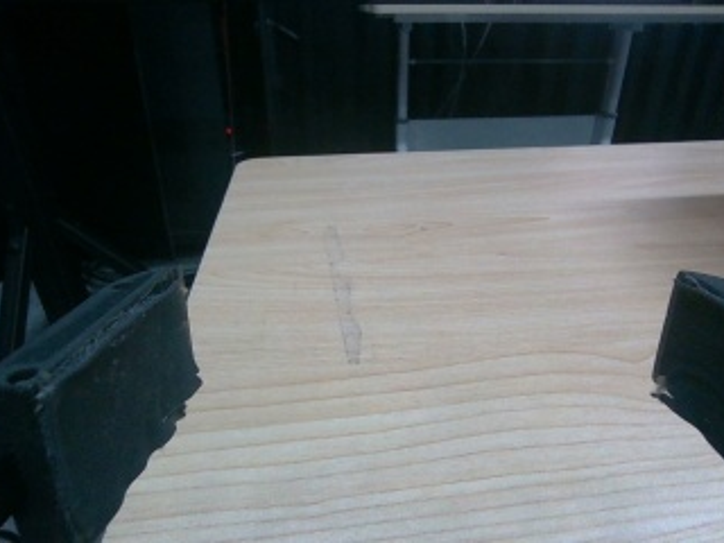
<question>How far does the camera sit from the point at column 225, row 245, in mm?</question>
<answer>332 millimetres</answer>
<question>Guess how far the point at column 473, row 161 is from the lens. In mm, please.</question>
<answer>479 millimetres</answer>
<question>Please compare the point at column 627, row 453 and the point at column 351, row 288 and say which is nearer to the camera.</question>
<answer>the point at column 627, row 453</answer>
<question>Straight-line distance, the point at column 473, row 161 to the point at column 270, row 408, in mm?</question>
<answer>354 millimetres</answer>
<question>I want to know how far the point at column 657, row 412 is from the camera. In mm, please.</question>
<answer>197 millimetres</answer>
